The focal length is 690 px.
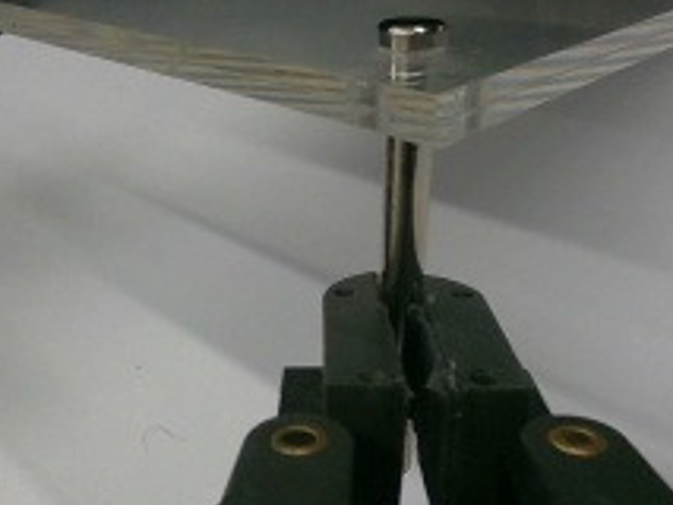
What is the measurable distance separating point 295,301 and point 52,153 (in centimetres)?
21.1

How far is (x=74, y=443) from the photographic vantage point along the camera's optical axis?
0.729 ft

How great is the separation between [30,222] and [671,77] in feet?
0.94

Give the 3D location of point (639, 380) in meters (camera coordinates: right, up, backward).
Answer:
(0.079, -0.034, -0.178)

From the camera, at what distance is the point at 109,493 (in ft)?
0.67

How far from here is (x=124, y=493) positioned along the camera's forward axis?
202mm

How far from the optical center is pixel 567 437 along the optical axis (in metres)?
0.07

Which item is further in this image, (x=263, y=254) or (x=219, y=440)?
(x=263, y=254)

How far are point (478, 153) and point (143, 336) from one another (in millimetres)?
143

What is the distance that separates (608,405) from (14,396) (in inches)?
7.94

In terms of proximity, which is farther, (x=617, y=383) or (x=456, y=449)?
(x=617, y=383)

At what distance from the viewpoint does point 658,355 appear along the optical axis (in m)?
0.18

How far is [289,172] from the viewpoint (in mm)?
295

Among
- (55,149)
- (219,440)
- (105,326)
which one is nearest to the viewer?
(219,440)

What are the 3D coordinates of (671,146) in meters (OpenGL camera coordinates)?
(0.114, 0.036, -0.234)

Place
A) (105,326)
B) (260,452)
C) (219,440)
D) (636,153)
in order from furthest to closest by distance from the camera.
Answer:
(105,326) > (636,153) > (219,440) > (260,452)

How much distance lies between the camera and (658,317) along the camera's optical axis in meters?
0.19

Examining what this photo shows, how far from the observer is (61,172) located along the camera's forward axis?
1.183 ft

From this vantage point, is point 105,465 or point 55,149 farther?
point 55,149

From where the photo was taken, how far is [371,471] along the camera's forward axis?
0.07 meters

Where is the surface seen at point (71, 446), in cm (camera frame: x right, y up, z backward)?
(-8.7, -6.4, -22.2)

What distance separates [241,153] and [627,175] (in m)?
0.17

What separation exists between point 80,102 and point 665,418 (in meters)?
0.36
